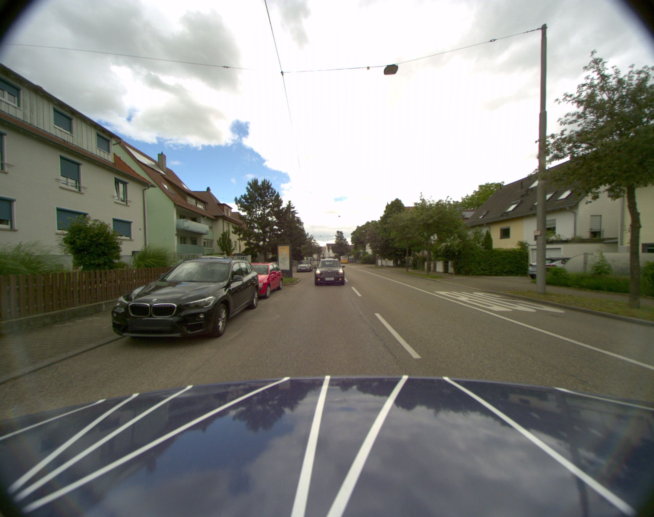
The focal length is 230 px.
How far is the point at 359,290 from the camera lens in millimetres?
12130

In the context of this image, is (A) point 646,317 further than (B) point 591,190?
No

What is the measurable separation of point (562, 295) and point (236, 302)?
521 inches

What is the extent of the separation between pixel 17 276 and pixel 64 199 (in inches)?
456

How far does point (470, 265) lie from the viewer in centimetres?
1836

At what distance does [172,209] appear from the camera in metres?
24.5

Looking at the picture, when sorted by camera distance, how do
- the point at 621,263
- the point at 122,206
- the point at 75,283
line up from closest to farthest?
the point at 75,283, the point at 621,263, the point at 122,206

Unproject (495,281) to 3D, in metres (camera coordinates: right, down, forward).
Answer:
(11.85, 1.41, 16.24)

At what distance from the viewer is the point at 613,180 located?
20.8 ft

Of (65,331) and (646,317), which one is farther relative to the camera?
(646,317)

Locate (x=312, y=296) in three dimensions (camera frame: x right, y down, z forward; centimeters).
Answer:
(-69, 159, 1029)

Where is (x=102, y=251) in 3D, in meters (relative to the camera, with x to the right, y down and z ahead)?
(-7.29, -0.32, 7.42)

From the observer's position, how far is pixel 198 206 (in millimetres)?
31153

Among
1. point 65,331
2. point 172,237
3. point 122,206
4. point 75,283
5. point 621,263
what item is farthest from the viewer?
point 172,237

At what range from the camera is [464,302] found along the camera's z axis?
9.12 m

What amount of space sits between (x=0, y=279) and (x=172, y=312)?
14.8ft

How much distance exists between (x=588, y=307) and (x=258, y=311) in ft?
34.9

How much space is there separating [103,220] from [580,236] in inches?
1377

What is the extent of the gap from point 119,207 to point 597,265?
27388 mm

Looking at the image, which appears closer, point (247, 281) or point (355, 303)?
point (247, 281)

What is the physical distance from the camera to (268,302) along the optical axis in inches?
360

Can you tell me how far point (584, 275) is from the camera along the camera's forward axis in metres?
10.6

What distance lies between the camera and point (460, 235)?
58.0ft
